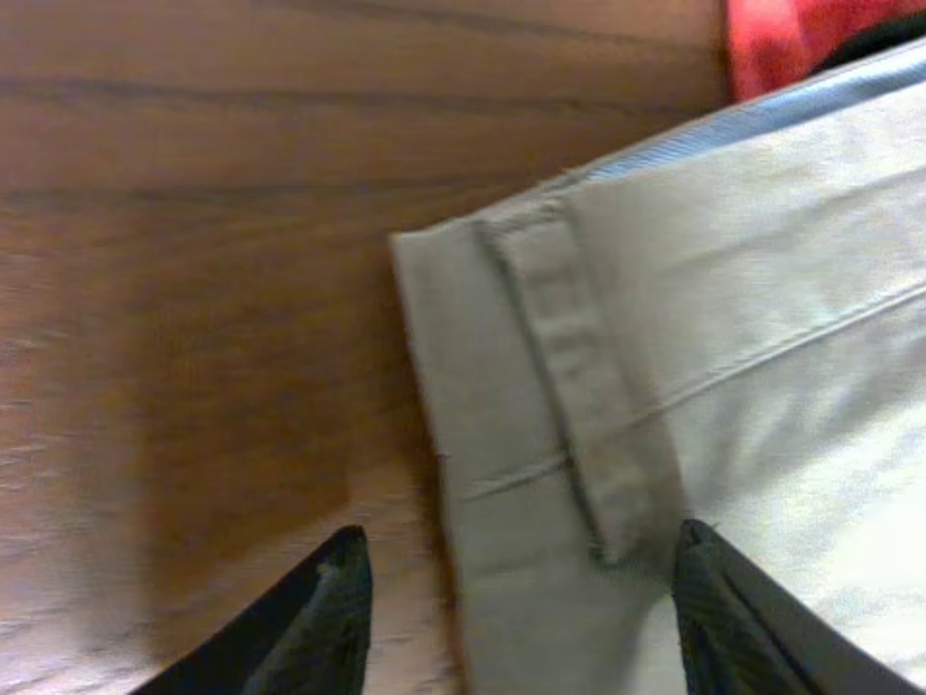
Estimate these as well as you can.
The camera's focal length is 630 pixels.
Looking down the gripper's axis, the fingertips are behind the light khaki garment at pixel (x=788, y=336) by 2.4 cm.
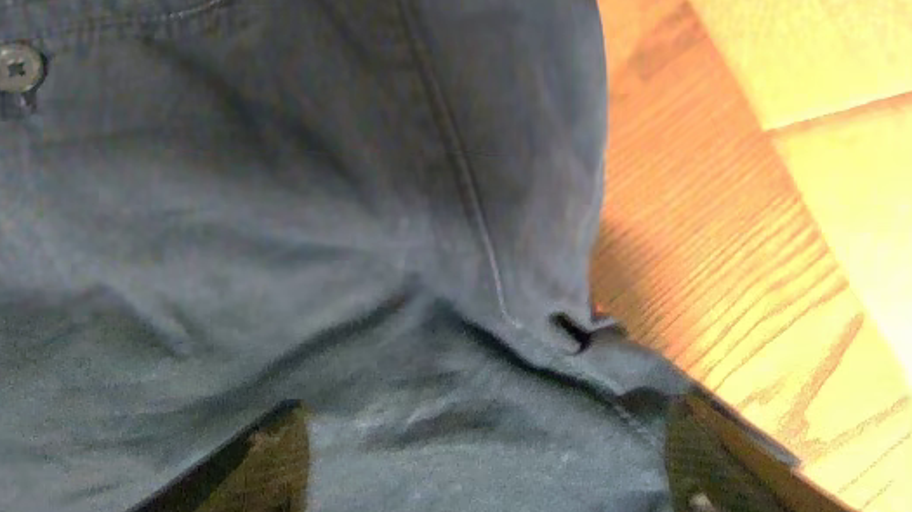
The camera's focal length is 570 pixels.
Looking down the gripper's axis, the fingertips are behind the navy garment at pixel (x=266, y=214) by 8.8 cm.
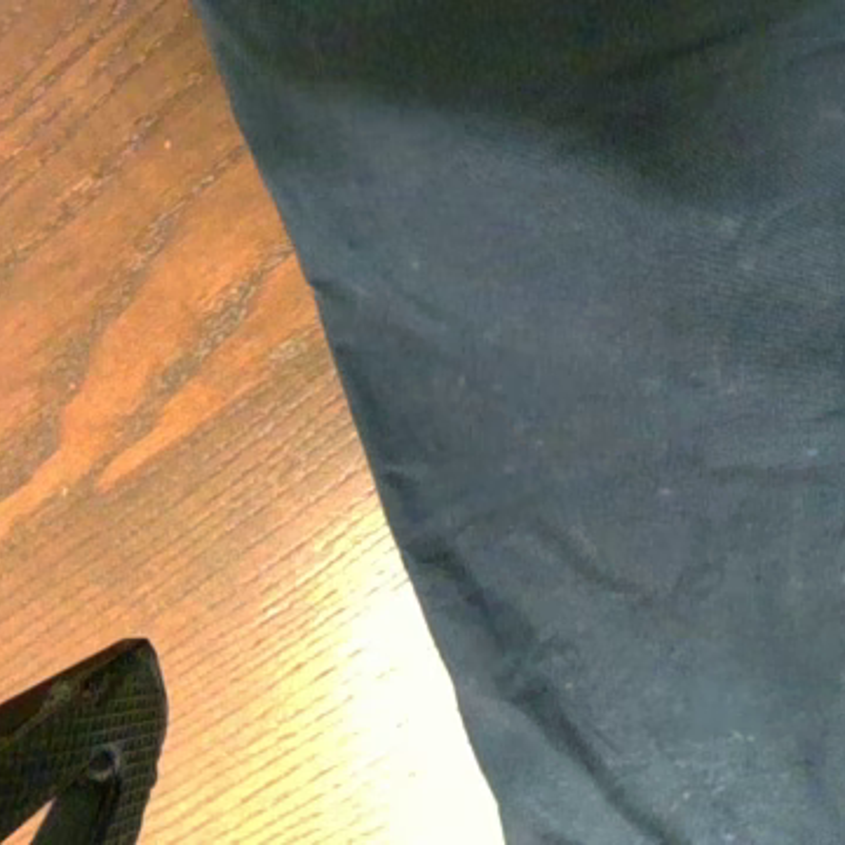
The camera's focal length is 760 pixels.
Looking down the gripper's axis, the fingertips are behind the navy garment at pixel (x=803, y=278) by 9.5 cm.
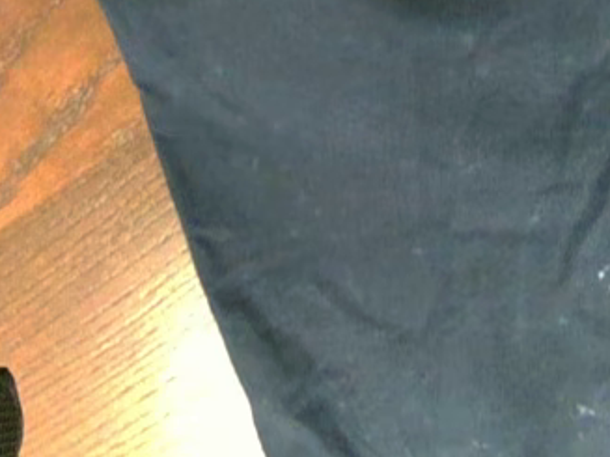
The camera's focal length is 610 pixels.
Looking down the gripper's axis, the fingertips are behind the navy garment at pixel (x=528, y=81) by 9.6 cm.
